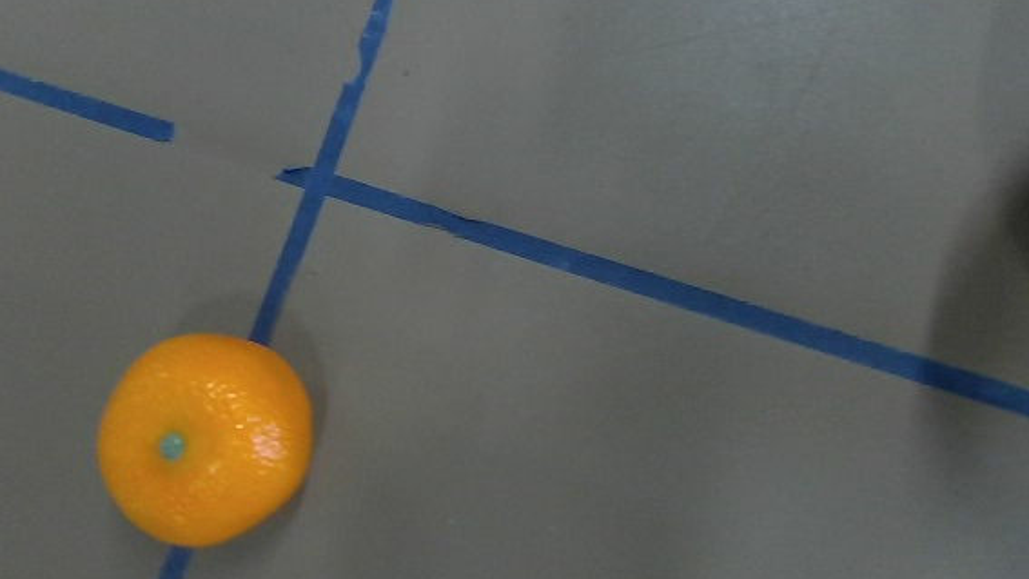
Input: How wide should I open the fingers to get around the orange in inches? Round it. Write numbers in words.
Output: Three inches.
